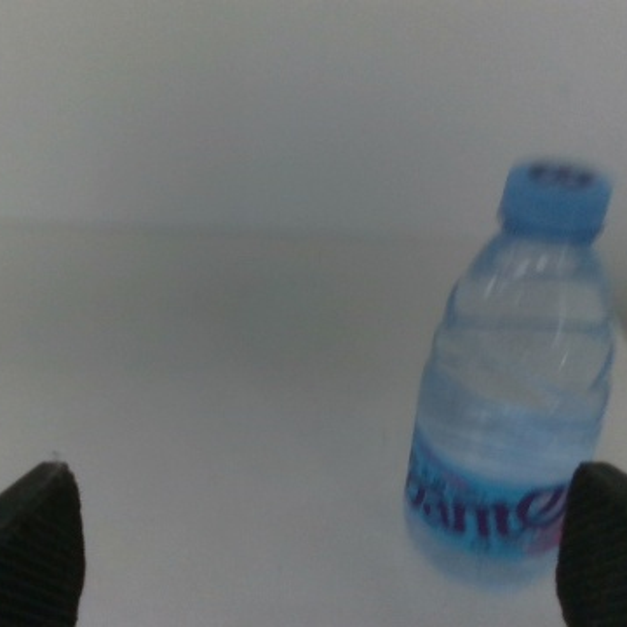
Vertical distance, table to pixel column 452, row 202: 3.0cm
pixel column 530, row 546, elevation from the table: 2.9cm
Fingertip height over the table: 15.9cm
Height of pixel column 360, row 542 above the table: 0.0cm
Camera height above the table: 24.7cm
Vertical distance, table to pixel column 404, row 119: 8.8cm
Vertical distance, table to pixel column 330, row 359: 0.0cm
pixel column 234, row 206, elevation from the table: 1.7cm
